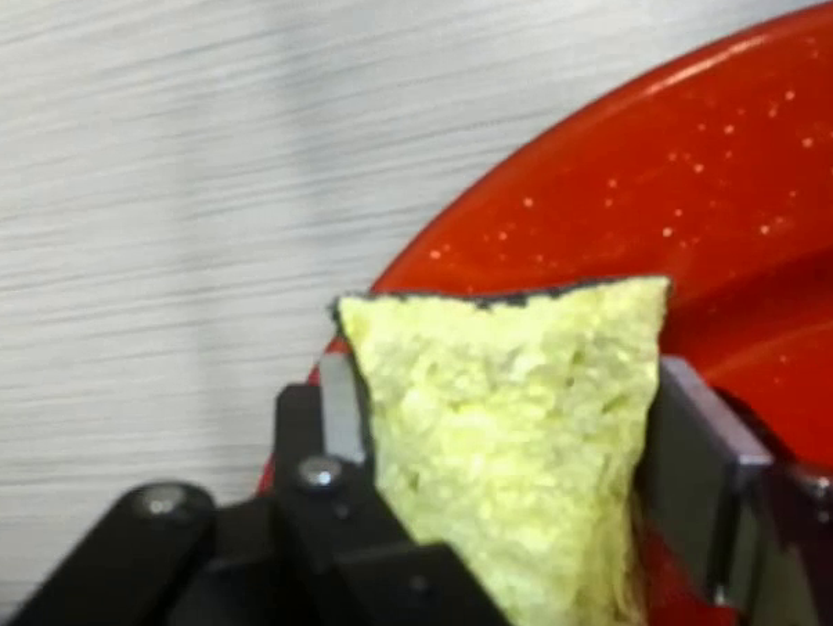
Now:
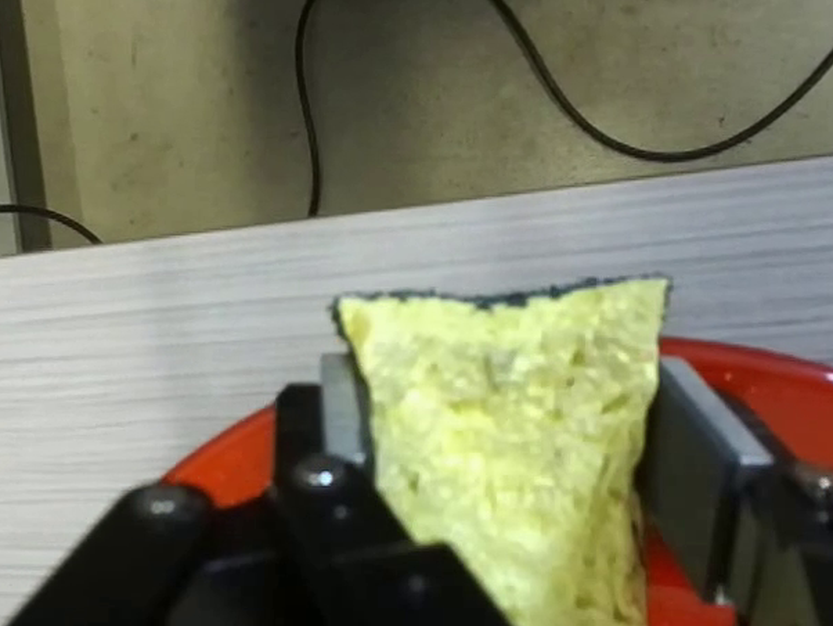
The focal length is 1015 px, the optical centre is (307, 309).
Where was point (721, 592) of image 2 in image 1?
on the gripper
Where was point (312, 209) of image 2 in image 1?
hidden
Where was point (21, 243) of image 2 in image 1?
hidden
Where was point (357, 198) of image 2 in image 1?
hidden
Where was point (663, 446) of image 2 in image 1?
on the gripper
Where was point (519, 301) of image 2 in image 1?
moved
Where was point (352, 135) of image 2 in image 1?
hidden
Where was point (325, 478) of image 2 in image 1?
on the gripper
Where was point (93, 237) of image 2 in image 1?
hidden
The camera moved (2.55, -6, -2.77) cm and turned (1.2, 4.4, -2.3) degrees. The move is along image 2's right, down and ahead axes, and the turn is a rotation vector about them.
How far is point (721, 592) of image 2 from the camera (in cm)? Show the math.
In image 1: it moves with the camera, so can't triangulate
Estimated depth ≈ 13.8 cm
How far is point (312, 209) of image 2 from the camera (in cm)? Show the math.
In image 1: hidden, so can't triangulate
Estimated depth ≈ 116.4 cm
